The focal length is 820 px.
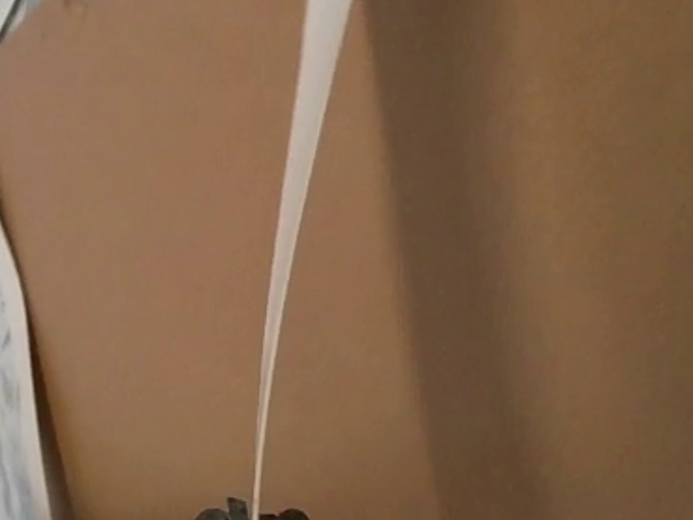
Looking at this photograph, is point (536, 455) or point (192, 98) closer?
point (536, 455)

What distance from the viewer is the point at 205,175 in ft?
0.857

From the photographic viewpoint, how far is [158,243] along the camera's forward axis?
0.292 meters

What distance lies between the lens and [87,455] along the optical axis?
1.250ft

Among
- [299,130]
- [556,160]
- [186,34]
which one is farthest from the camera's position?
[186,34]

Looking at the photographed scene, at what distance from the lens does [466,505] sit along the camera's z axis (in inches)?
7.53

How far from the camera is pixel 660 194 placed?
0.146 meters

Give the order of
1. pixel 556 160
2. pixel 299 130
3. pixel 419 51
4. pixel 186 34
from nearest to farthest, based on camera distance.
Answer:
pixel 556 160 → pixel 419 51 → pixel 299 130 → pixel 186 34

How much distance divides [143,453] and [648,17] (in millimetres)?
257

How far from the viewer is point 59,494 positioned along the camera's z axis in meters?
0.425

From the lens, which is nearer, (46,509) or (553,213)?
(553,213)

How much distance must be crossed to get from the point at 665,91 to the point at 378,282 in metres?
0.083

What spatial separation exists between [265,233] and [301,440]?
0.061 metres

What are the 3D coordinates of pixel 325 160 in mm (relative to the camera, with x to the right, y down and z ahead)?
(-6, -26, 211)

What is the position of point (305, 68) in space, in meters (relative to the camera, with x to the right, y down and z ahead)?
(-0.011, -0.049, 0.211)

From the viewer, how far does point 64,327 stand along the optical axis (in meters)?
0.383

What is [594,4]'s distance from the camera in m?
0.150

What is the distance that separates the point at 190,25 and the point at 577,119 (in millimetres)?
145

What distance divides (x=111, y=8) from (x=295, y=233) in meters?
0.134

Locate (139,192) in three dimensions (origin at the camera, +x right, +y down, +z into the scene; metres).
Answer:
(-0.078, -0.026, 0.300)

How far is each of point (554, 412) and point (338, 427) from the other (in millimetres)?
72

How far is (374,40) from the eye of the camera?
192 millimetres
